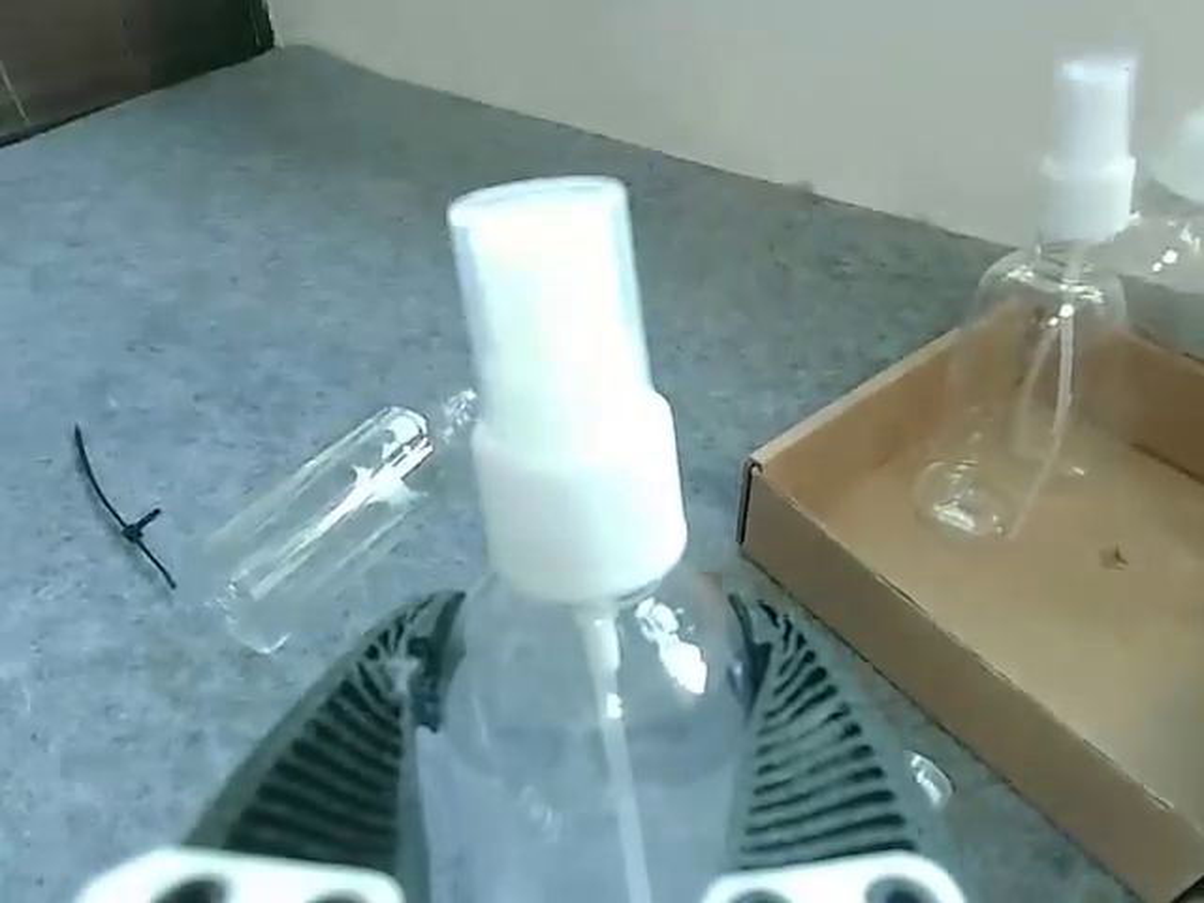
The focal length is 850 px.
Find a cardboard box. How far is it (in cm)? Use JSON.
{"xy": [1050, 644], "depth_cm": 25.5}
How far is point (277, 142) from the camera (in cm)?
53.8
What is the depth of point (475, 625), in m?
0.108
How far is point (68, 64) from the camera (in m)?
0.587
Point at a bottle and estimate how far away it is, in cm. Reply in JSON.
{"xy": [1029, 358], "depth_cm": 24.2}
